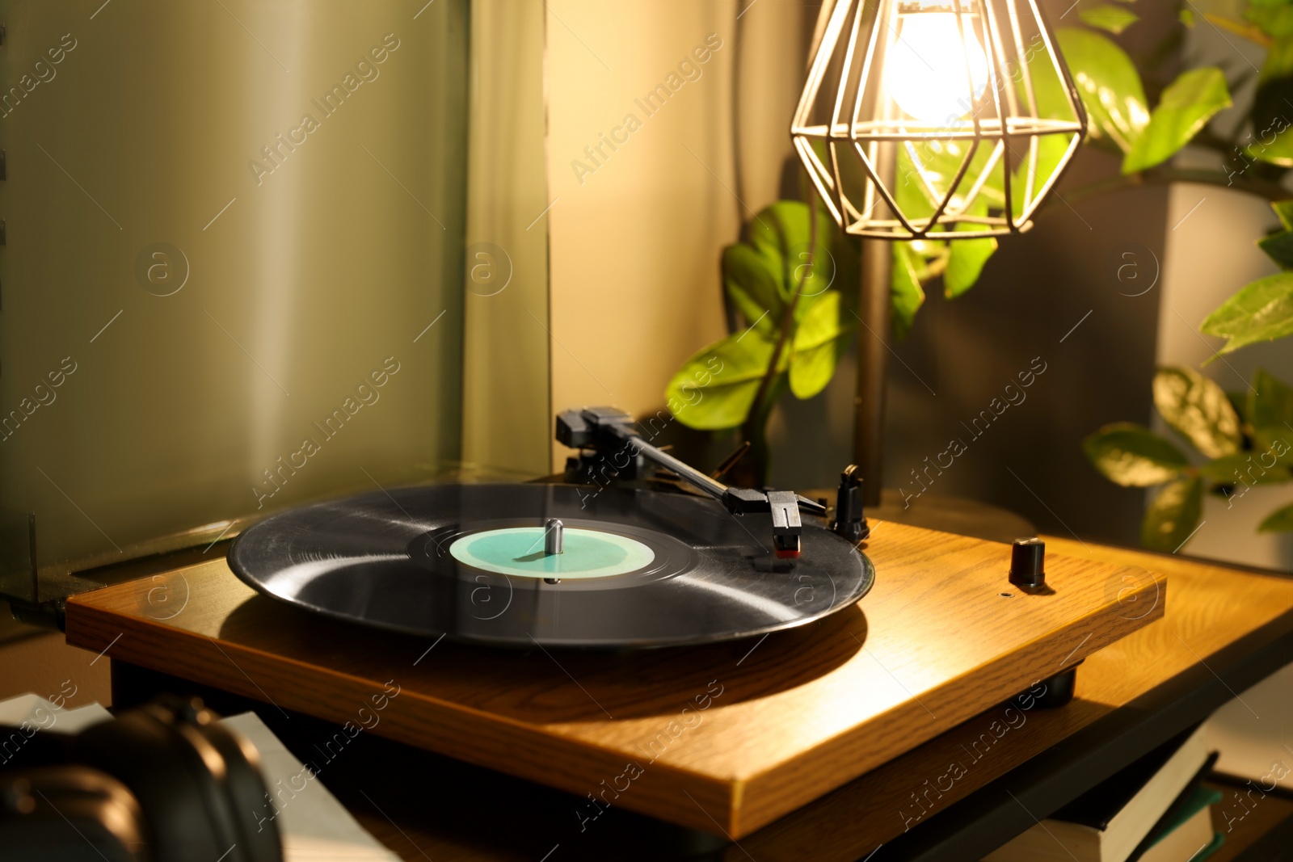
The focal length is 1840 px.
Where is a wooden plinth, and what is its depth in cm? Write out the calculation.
Position in the image: (657, 700)
Opposite edges: (68, 639), (1161, 616)
Size in pixels = √((1161 - 68)² + (639 - 616)²) = 1093 px
Actual size ≈ 46.1 cm
Distance from the camera = focal length × actual size / size in pixels = 1840 × 46.1 / 1093 = 77.6 cm
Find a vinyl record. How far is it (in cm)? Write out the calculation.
Position in the image: (545, 594)
Opposite edges: (229, 552), (870, 578)
Size in pixels = √((870 - 229)² + (578 - 552)²) = 642 px
Actual size ≈ 29.5 cm
Distance from the camera = focal length × actual size / size in pixels = 1840 × 29.5 / 642 = 84.5 cm
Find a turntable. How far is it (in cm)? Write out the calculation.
Position in the image: (633, 626)
Opposite edges: (68, 610), (1154, 618)
Size in pixels = √((1154 - 68)² + (618 - 610)²) = 1086 px
Actual size ≈ 47.6 cm
Distance from the camera = focal length × actual size / size in pixels = 1840 × 47.6 / 1086 = 80.6 cm
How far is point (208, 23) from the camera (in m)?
1.09
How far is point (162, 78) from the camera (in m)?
1.06
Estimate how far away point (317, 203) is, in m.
1.20
